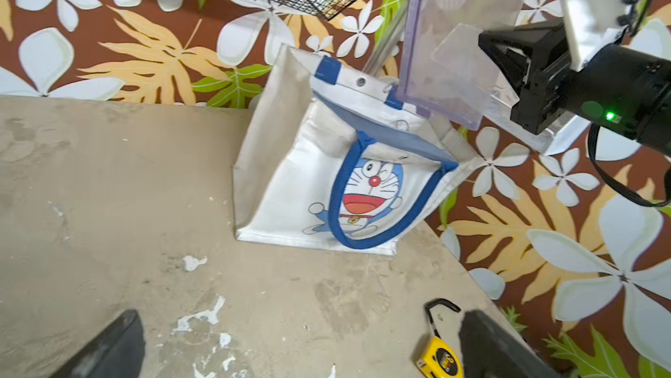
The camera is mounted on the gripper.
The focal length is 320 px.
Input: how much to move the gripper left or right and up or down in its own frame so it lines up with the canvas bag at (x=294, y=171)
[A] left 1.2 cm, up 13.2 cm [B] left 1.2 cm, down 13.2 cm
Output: B
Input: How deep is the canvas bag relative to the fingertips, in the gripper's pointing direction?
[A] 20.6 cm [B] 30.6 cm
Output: B
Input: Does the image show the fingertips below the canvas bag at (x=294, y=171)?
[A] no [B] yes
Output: B
